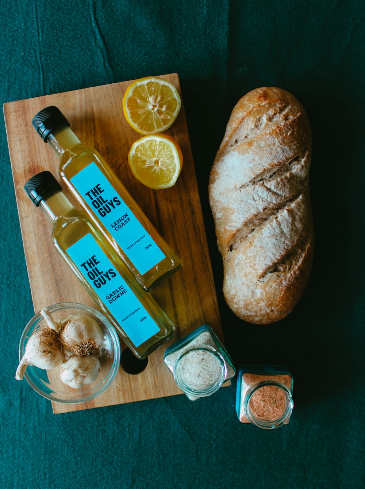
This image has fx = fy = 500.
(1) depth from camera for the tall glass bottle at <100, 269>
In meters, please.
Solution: Approximately 0.535 meters.
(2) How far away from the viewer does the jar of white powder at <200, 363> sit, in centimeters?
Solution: Roughly 53.0 centimeters from the viewpoint.
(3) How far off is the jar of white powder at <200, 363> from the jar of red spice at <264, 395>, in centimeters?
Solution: I get 9.7 centimeters.
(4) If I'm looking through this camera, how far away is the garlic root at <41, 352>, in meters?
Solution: Depth: 0.525 meters.
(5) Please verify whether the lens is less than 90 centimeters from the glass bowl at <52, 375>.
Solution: yep
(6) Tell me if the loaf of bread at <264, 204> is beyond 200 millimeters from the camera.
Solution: yep
